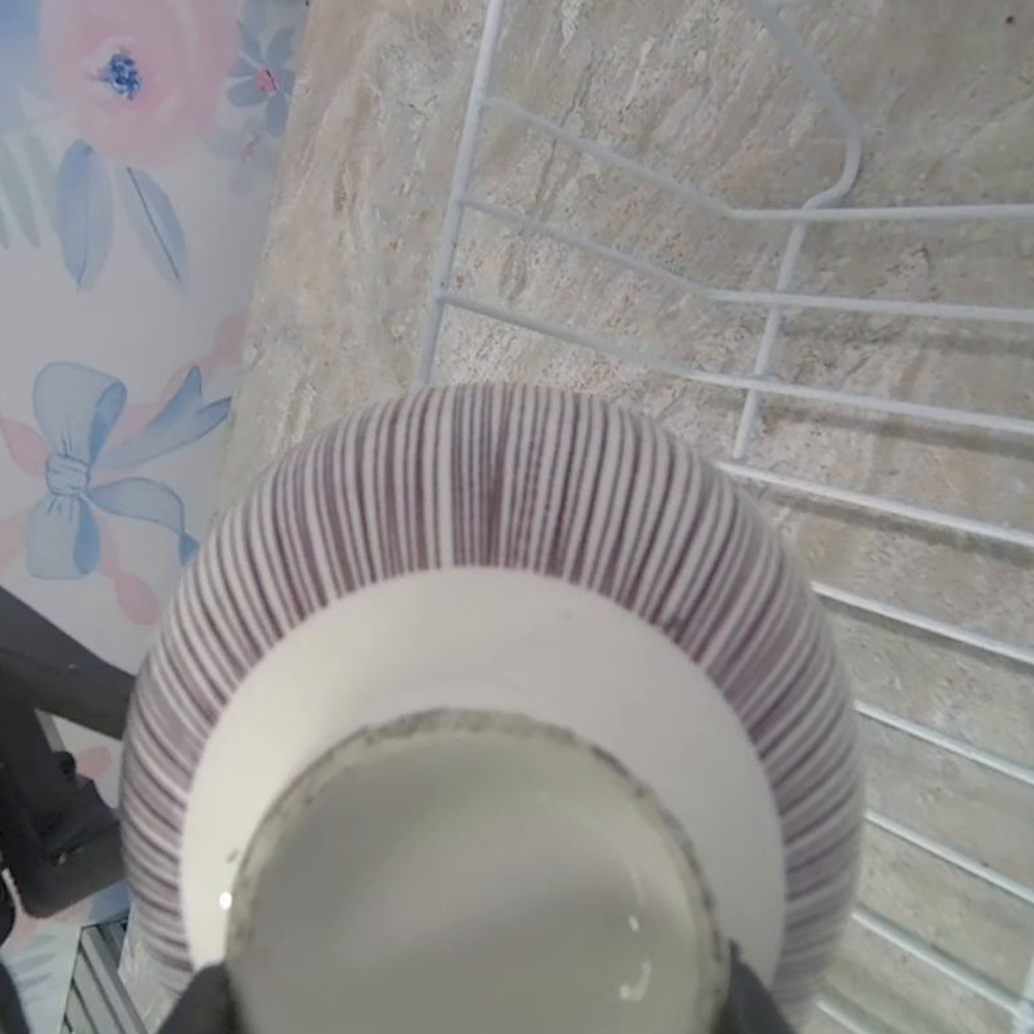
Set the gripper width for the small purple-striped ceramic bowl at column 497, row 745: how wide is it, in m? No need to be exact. Probably around 0.08 metres.
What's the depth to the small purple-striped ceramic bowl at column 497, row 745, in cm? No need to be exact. 8 centimetres or so.
